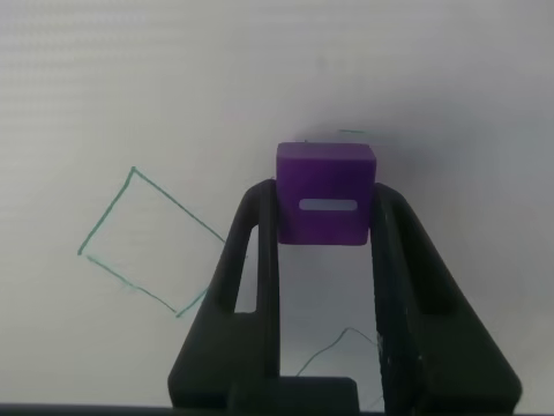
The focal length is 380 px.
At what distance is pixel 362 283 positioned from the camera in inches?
6.04

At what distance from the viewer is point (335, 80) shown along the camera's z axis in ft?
0.384

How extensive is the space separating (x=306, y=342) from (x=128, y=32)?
0.139 m

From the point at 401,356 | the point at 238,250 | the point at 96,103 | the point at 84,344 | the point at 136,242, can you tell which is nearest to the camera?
the point at 401,356

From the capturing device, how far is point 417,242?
0.095 metres

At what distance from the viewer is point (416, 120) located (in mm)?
122

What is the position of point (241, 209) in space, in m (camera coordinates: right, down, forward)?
(-0.010, 0.001, 0.112)

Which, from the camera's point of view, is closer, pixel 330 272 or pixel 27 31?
pixel 27 31

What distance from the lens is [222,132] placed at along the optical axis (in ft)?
0.411

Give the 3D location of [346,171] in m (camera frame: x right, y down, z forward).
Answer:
(0.021, -0.011, 0.109)

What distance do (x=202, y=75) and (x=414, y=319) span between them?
3.62 inches

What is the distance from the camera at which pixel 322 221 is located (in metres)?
0.117

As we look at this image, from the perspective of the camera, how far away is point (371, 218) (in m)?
0.116

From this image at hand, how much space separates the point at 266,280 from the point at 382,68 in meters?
0.075

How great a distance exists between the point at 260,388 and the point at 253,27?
3.80 inches

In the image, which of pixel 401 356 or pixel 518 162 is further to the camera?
pixel 518 162

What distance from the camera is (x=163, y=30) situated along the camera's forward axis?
11.2 cm

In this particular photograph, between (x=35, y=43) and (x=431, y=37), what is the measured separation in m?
0.118

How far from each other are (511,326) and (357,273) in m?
0.079

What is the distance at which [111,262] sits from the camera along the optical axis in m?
0.150

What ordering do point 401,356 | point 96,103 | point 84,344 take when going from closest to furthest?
point 401,356 → point 96,103 → point 84,344

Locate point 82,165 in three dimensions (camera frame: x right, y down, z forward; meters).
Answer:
(-0.067, -0.014, 0.132)
